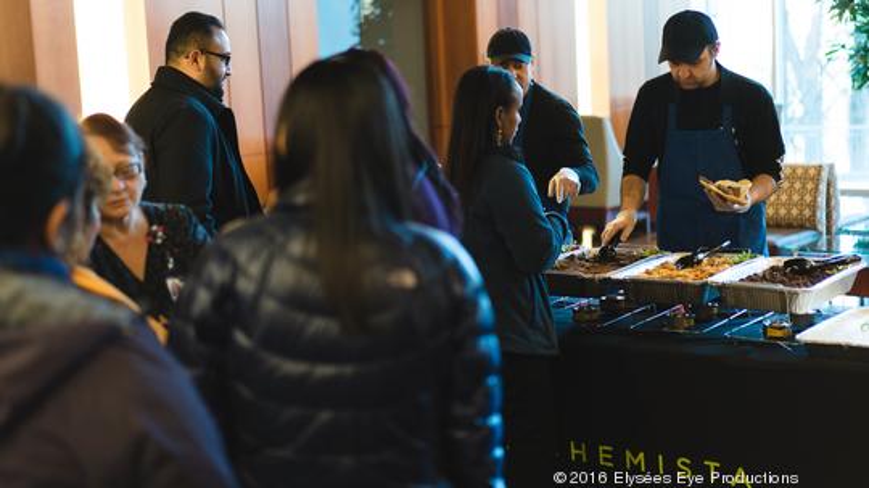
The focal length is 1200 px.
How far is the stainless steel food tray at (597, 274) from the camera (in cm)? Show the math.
Edges: (549, 270), (660, 256)
Real size ≈ 32.2 cm
Size in the image = √((660 - 549)² + (270 - 256)²) = 112 px
Depth = focal length · real size / size in the image = 1200 · 32.2 / 112 = 345.0 cm
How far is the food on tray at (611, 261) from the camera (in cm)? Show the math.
Edges: (553, 266), (658, 254)
Real size ≈ 31.8 cm
Size in the image = √((658 - 553)² + (266 - 254)²) = 106 px
Depth = focal length · real size / size in the image = 1200 · 31.8 / 106 = 360.0 cm
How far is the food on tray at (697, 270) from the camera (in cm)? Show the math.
Edges: (645, 269), (745, 261)
Real size ≈ 28.6 cm
Size in the image = √((745 - 645)² + (269 - 261)²) = 100 px
Depth = focal length · real size / size in the image = 1200 · 28.6 / 100 = 343.2 cm
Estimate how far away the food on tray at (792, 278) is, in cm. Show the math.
Edges: (740, 281), (847, 266)
Real size ≈ 28.9 cm
Size in the image = √((847 - 740)² + (281 - 266)²) = 108 px
Depth = focal length · real size / size in the image = 1200 · 28.9 / 108 = 321.1 cm
